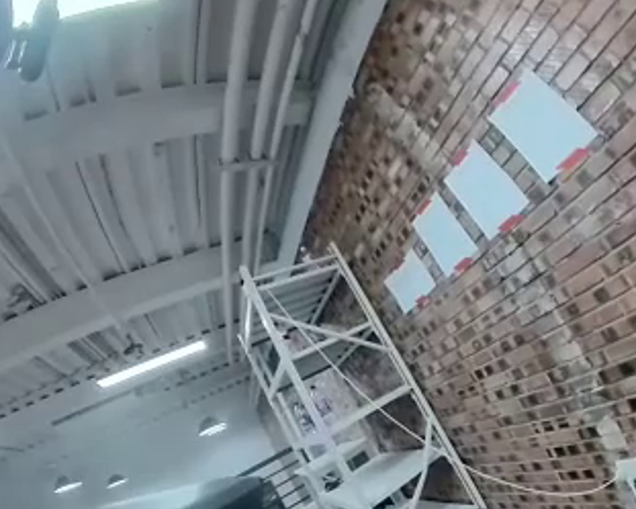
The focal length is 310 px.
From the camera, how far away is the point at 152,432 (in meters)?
4.735

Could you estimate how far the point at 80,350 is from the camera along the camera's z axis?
308.7 cm

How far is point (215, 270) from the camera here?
2.864 m

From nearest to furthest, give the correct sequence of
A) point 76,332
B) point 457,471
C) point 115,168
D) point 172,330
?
point 457,471
point 115,168
point 76,332
point 172,330

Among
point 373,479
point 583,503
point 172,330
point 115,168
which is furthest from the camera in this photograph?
point 172,330

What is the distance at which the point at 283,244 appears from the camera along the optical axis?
281.6cm

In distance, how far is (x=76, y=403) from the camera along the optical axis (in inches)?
134.00

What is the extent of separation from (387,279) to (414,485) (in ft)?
5.248

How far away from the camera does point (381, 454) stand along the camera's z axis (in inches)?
77.97

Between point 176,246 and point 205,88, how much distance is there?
1.458m

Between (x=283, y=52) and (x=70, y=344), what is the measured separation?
3.450 m

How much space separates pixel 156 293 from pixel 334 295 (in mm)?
1594

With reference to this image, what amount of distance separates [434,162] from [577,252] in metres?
0.635

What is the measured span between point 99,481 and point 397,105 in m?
6.891

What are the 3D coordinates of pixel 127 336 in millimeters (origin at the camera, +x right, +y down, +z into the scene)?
(-1831, 690, 2694)

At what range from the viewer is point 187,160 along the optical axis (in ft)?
7.092

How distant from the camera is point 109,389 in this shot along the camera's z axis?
145.99 inches

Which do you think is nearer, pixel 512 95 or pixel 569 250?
pixel 569 250

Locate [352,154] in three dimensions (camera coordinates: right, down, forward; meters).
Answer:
(0.174, -0.529, 1.646)

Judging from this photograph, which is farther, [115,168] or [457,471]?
[115,168]

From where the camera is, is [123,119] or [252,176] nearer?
[123,119]

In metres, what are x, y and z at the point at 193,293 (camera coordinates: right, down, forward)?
(-1.158, 0.325, 2.808)

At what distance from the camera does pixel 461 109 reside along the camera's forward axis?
1032 mm
